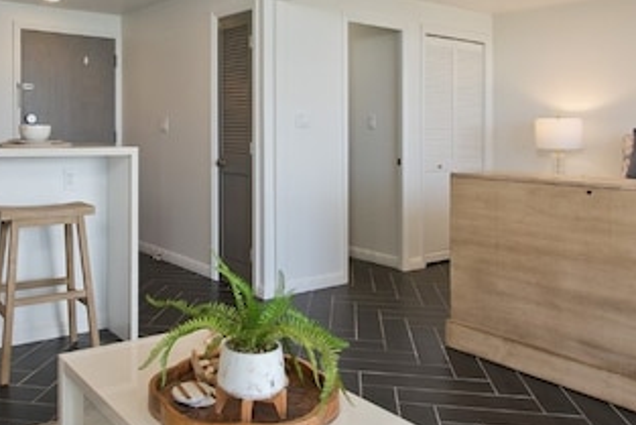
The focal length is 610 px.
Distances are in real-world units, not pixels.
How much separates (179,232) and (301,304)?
1479mm

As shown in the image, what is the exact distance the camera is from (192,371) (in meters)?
1.67

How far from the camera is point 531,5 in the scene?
5279mm

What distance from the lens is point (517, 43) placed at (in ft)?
18.4

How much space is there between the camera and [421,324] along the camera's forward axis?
3840 mm

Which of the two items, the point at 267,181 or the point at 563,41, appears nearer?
the point at 267,181

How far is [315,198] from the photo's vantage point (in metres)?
4.51

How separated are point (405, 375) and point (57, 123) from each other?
152 inches

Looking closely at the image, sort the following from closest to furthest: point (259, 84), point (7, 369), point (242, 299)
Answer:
point (242, 299) → point (7, 369) → point (259, 84)

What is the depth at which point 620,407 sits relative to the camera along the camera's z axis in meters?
2.79

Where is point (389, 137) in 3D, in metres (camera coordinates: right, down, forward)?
(0.58, -0.65, 5.18)

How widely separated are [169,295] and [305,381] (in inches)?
112

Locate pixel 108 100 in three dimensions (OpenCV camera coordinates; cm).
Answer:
(-200, -107, 560)

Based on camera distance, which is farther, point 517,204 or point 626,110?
point 626,110

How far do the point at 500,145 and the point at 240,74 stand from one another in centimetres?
277

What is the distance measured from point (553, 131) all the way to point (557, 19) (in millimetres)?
1064

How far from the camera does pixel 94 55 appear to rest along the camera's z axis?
5.43 meters

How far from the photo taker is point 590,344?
2.89 meters

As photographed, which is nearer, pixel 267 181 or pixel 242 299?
pixel 242 299

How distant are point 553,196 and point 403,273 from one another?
7.43 feet

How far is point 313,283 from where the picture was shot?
4.55 m

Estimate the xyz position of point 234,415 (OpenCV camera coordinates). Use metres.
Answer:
(-0.19, 0.45, 1.42)

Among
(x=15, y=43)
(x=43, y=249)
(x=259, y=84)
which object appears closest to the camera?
(x=43, y=249)
